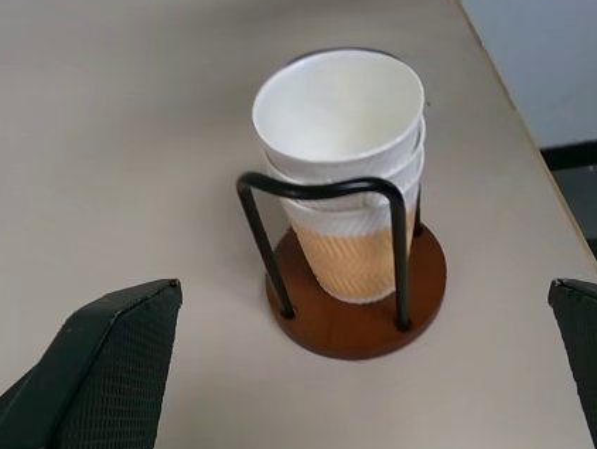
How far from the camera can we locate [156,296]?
0.091 meters

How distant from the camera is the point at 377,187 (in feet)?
0.690

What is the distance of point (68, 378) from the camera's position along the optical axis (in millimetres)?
65

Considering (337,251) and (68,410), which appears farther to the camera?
(337,251)

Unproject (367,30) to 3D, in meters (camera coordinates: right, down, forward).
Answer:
(0.059, -0.165, 0.483)

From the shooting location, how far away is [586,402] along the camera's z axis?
3.50 inches

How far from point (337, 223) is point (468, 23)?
312mm

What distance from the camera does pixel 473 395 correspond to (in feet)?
0.885

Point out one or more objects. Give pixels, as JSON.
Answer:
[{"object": "wire cup holder", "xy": [338, 316]}, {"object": "paper cups", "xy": [338, 149]}]

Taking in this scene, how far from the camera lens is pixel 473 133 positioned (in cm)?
38.7

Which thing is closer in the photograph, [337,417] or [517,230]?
[337,417]

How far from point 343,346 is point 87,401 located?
0.774 ft

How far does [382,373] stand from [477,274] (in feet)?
0.264

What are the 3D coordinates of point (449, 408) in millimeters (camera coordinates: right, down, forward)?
(74, 90, 268)

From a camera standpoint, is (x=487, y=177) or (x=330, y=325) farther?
(x=487, y=177)

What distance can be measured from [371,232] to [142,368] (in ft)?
0.562

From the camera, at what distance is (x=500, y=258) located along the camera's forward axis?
318 mm

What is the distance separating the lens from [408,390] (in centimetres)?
27.7
